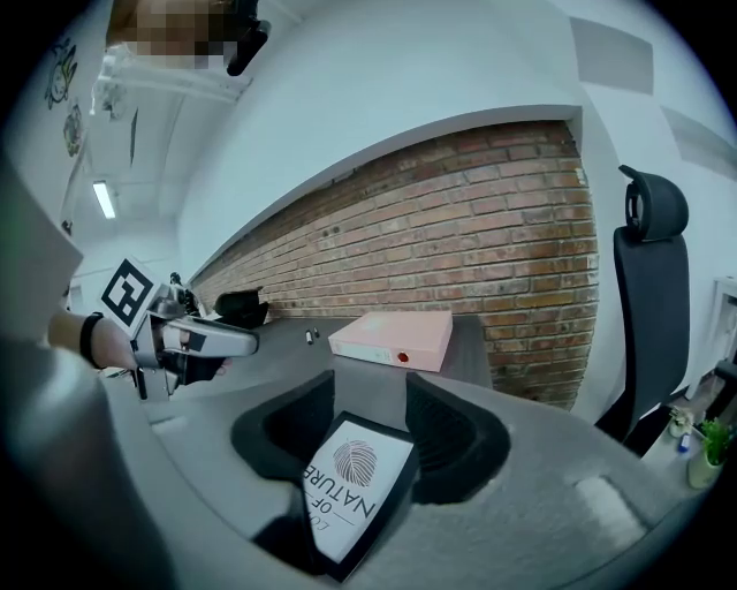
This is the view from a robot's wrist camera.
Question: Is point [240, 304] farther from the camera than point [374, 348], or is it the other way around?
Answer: point [240, 304]

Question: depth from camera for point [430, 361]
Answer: ~33.8cm

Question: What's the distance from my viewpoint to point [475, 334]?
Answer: ~44.5cm

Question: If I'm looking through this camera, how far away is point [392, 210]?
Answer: ~65.9cm

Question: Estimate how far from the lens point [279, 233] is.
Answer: ~99.8cm

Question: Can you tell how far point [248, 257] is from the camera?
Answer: ~124.1cm

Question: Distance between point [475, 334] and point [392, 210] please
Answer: ~53.4cm

